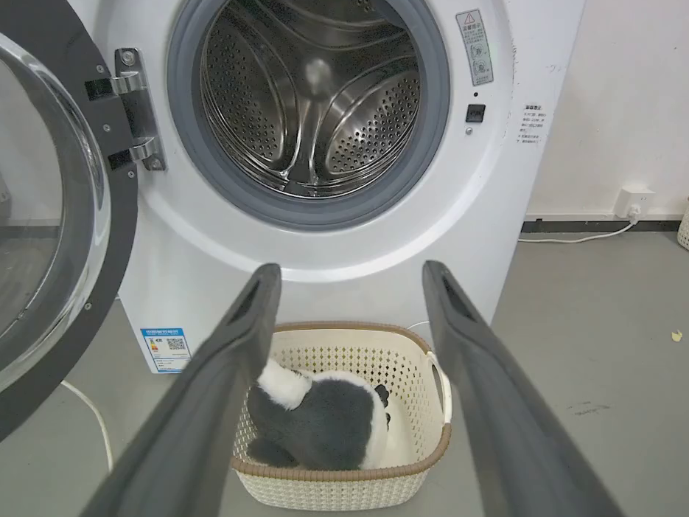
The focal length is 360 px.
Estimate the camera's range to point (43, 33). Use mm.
300
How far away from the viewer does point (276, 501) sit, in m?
0.468
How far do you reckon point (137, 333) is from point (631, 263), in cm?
124.9
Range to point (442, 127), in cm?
45.1
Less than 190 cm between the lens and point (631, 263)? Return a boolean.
True
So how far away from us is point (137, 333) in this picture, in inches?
23.7
